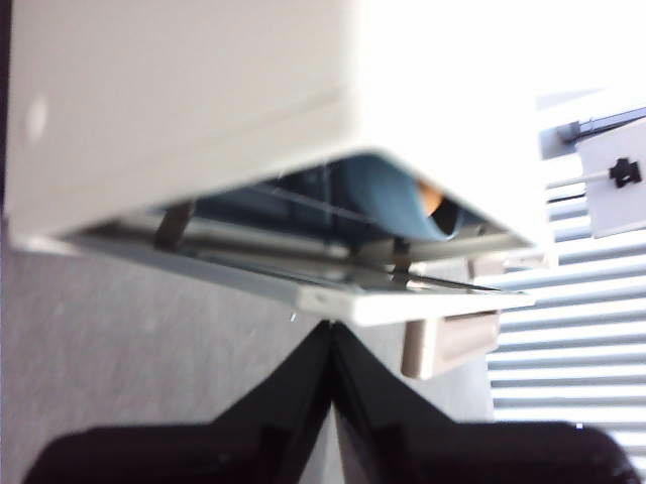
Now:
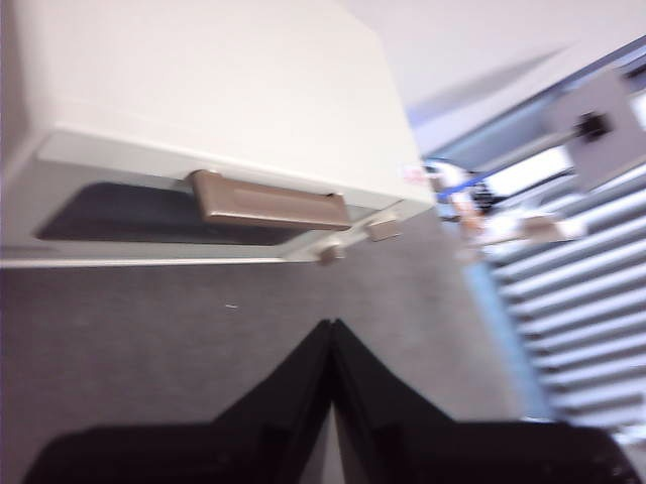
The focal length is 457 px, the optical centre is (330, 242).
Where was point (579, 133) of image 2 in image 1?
[607, 177]
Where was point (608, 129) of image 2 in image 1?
[636, 180]
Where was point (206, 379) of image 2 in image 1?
hidden
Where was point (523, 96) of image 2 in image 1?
[559, 126]
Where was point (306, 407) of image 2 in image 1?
on the gripper
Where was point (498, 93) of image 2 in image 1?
[539, 118]
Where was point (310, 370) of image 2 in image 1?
on the gripper
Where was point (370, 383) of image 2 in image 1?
on the gripper
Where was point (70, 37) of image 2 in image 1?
out of view
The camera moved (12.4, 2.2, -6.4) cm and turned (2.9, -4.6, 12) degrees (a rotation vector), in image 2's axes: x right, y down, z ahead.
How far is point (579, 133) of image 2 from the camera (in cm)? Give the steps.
Match in image 1: (607, 177)
Lens distortion: small
Corrected for the turn = (607, 177) rotated by (-2.9, 4.6, -12) degrees = (638, 135)
Parallax in x = 638 - 579 = 59 px
Pixels from centre = 638 - 330 = 308 px
Depth = (focal length * move right - pixels from centre * move ahead) / parallax = (457 * 12.4 - 308 * (-6.4)) / 59 = (5666.8 - (-1971.2)) / 59 = 7638 / 59 = 129.5 cm
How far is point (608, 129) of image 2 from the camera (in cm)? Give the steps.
Match in image 1: (636, 180)
Lens distortion: small
Corrected for the turn = (636, 180) rotated by (-2.9, 4.6, -12) degrees = (670, 131)
Parallax in x = 670 - 608 = 62 px
Pixels from centre = 670 - 330 = 340 px
Depth = (focal length * move right - pixels from centre * move ahead) / parallax = (457 * 12.4 - 340 * (-6.4)) / 62 = (5666.8 - (-2176)) / 62 = 7842.8 / 62 = 126.5 cm
